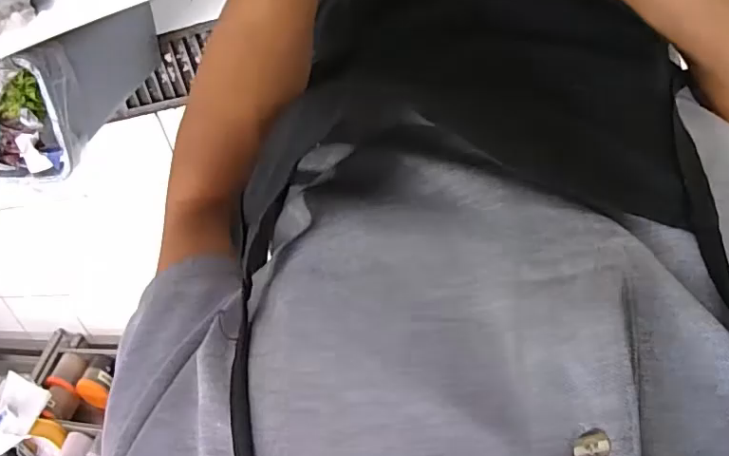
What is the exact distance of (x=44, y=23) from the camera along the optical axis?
0.493m

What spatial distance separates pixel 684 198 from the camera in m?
0.190

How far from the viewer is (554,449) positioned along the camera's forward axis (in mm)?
160

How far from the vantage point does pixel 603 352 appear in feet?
0.527

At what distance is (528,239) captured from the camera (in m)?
0.196
